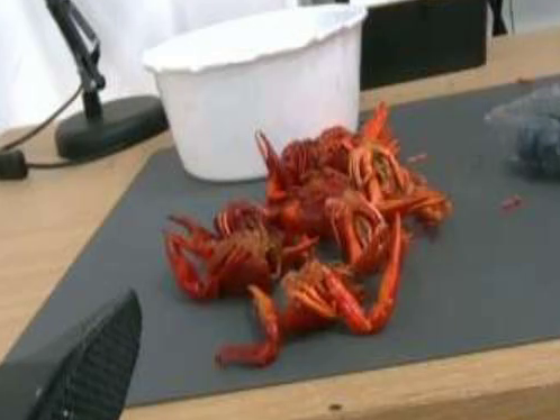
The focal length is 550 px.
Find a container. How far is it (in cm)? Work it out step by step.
Location: (276, 74)
Edge pixels: (169, 119), (359, 66)
Apparent size = sqrt((359 - 169)**2 + (119 - 66)**2) = 197 px
Actual size ~ 18.5 cm
Distance = focal length * actual size / apparent size = 550 * 18.5 / 197 = 51.6 cm
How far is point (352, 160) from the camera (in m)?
0.437
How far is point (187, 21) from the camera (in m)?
0.827
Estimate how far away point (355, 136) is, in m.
0.522
